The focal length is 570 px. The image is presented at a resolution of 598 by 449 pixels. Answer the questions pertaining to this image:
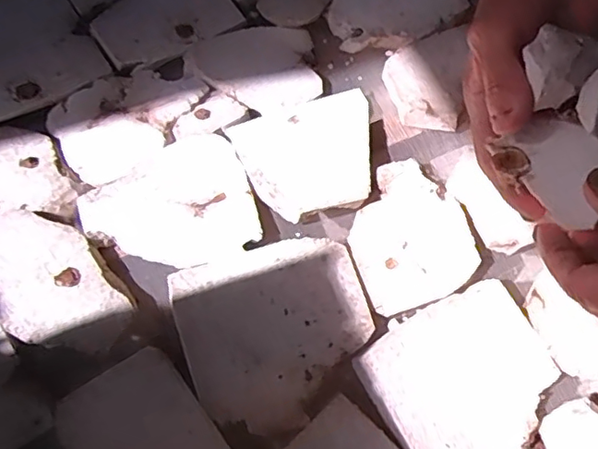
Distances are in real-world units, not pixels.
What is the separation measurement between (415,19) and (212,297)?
0.875 ft

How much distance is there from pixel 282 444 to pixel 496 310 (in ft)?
0.517

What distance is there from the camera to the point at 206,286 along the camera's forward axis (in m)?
0.356

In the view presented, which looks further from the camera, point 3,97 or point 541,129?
point 3,97

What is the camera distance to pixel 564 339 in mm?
363

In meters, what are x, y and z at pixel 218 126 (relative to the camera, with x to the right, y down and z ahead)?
(-0.057, -0.069, 0.403)

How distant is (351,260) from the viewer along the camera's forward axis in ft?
1.229

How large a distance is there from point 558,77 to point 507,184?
6.0 cm

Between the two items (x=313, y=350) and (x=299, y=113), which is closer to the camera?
(x=313, y=350)

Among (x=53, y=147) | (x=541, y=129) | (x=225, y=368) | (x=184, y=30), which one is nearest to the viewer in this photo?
(x=541, y=129)

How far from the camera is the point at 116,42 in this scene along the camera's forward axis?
435mm

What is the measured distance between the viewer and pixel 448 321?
14.16 inches

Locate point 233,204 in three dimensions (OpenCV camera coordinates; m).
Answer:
(-0.043, -0.013, 0.379)

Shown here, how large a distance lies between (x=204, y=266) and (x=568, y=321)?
0.770ft

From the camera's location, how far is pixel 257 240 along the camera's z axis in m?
0.373

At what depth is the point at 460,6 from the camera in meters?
0.448

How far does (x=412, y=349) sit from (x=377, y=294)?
0.043m

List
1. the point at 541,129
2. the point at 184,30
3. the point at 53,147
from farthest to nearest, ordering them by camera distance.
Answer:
the point at 184,30
the point at 53,147
the point at 541,129

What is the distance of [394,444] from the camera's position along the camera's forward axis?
34.1 centimetres

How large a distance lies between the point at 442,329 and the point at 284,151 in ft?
0.511

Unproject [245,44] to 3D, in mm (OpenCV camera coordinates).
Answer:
(-42, -139, 444)

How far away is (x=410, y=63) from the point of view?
0.430m

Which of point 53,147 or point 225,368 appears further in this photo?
point 53,147
